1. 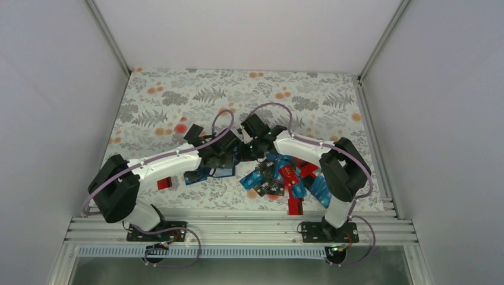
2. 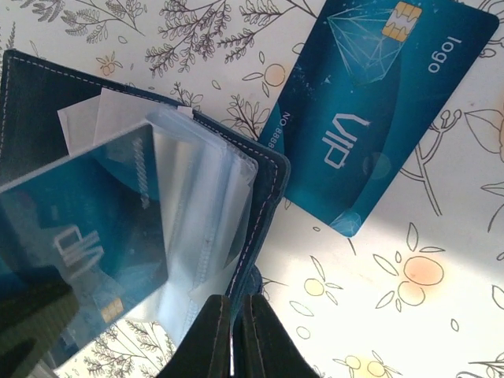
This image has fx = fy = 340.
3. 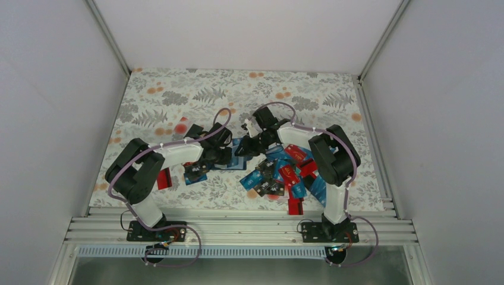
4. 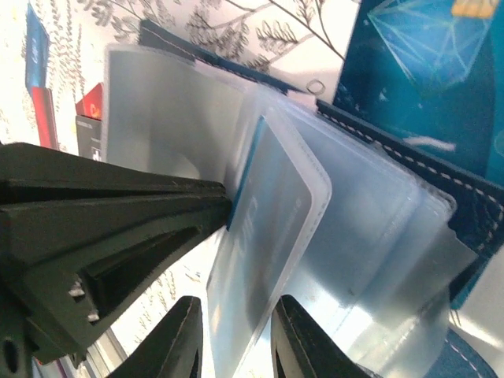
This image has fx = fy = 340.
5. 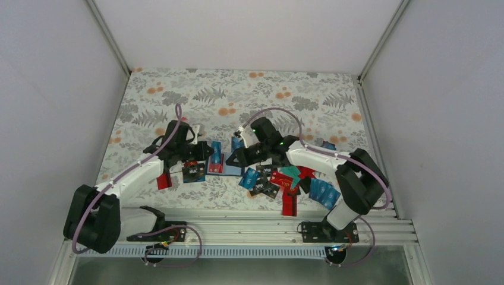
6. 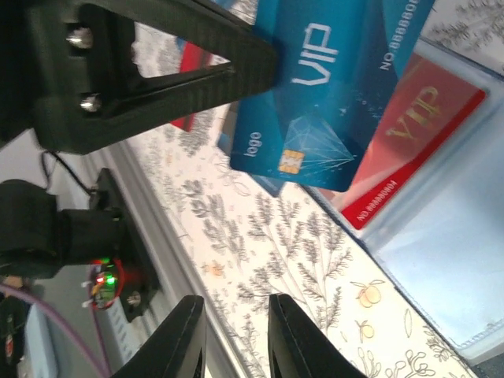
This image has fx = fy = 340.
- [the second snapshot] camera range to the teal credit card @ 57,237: 0.084 m
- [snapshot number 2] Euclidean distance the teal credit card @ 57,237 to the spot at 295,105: 0.096 m
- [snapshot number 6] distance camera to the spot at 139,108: 0.117 m
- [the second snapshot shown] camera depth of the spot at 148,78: 0.165 m
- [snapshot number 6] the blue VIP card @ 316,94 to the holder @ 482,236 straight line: 0.094 m
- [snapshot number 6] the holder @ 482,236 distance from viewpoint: 0.146 m
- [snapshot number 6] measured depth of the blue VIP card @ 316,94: 0.122 m
